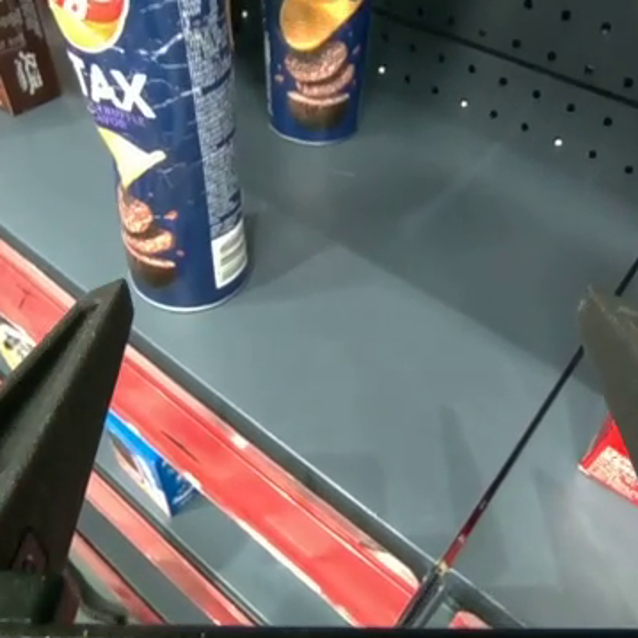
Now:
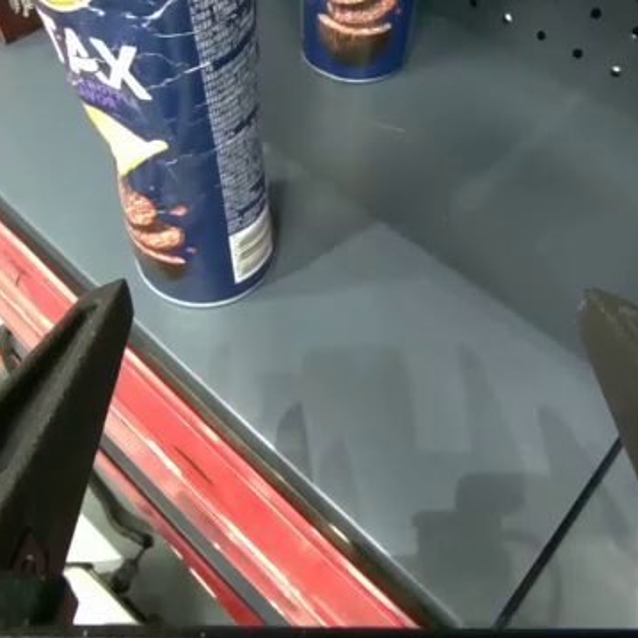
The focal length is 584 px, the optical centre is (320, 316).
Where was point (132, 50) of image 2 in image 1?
[143, 77]
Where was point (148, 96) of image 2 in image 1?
[152, 115]
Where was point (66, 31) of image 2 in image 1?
[92, 67]
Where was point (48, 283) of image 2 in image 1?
[52, 298]
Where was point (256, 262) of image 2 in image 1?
[234, 269]
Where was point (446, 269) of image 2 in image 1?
[394, 278]
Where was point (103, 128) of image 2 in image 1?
[114, 147]
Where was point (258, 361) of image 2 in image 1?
[237, 352]
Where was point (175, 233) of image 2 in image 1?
[167, 237]
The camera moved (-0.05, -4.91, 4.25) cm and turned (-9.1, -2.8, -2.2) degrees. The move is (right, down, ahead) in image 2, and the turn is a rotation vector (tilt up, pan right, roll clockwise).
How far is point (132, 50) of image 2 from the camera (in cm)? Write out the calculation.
Same point in image 1: (143, 77)
Lens distortion: small
With the camera's turn undone = (143, 77) rotated by (9.1, 2.8, 2.2) degrees = (172, -42)
Parallax in y = -42 - 50 = -92 px
Pixels from centre = -42 - 316 = -358 px
Depth = (focal length * move down - pixels from centre * move ahead) / parallax = (584 * (-4.91) - (-358) * 4.25) / (-92) = (-2867.44 - (-1521.5)) / (-92) = -1345.94 / (-92) = 14.6 cm
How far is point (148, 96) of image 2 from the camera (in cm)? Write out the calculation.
Same point in image 1: (152, 115)
Lens distortion: small
With the camera's turn undone = (152, 115) rotated by (9.1, 2.8, 2.2) degrees = (182, 1)
Parallax in y = 1 - 96 = -95 px
Pixels from centre = 1 - 316 = -315 px
Depth = (focal length * move down - pixels from centre * move ahead) / parallax = (584 * (-4.91) - (-315) * 4.25) / (-95) = (-2867.44 - (-1338.75)) / (-95) = -1528.69 / (-95) = 16.1 cm
